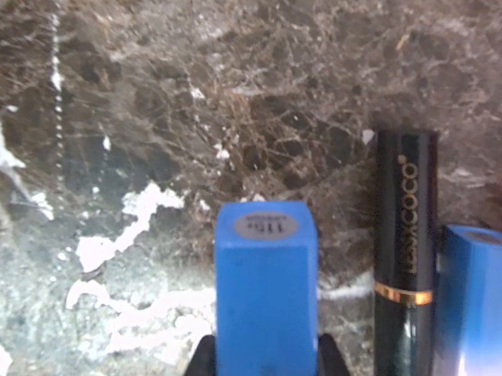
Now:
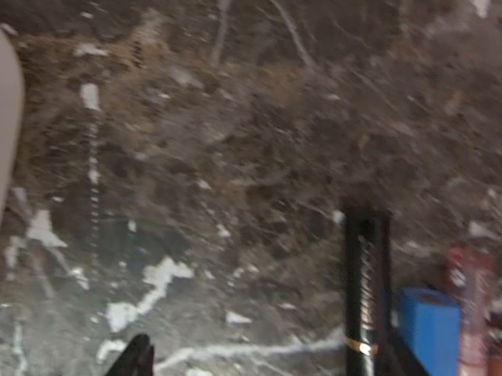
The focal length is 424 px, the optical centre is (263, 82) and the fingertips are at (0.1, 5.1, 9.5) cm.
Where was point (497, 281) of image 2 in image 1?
out of view
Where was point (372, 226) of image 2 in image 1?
[416, 144]
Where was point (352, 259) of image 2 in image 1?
[387, 187]
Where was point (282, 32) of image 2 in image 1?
out of view
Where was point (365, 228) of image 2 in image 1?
[408, 146]
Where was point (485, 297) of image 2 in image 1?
out of view
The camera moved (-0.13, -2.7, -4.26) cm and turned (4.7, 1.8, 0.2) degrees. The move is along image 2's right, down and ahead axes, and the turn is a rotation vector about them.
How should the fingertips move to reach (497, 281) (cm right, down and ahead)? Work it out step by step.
In image 1: out of view, so can't triangulate
Depth: about 19.9 cm
Right of the camera: about 11.0 cm
Down from the camera: about 8.7 cm
Offset = (right, down, depth) - fingertips = (11.0, 8.7, 19.9) - (0.1, 5.1, 9.5) = (10.9, 3.6, 10.4) cm
Would closing now pinch that exact spot? no
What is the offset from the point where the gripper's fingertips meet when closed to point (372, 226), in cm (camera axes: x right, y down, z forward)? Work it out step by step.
In image 1: (416, 144)
Lens distortion: small, but non-square pixels can throw off triangulation
Depth: about 17.7 cm
Right of the camera: about 4.6 cm
Down from the camera: about 5.6 cm
Offset = (right, down, depth) - fingertips = (4.6, 5.6, 17.7) - (0.1, 5.1, 9.5) = (4.5, 0.5, 8.2) cm
Would closing now pinch that exact spot? no
